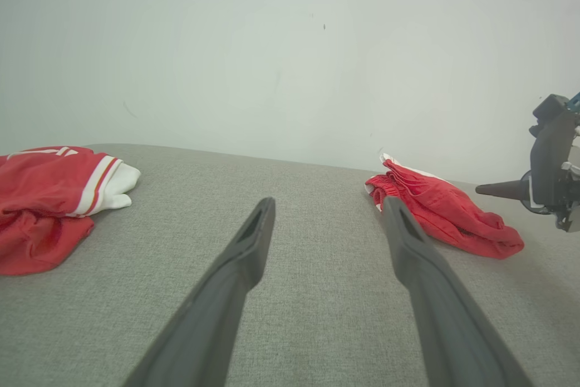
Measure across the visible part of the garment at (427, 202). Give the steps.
Real span ≈ 20.3 cm
Opposite edges: (375, 176), (520, 250)
Apparent span = √((520 − 375)² + (250 − 176)²) = 163 px
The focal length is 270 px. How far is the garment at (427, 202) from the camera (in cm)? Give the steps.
Depth = focal length × real span / apparent span = 270 × 20.3 / 163 = 33.6 cm
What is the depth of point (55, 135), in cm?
59.7
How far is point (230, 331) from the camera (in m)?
0.07
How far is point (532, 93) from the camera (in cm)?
67.9
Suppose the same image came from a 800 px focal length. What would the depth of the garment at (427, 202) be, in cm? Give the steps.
Depth = focal length × real span / apparent span = 800 × 20.3 / 163 = 99.6 cm
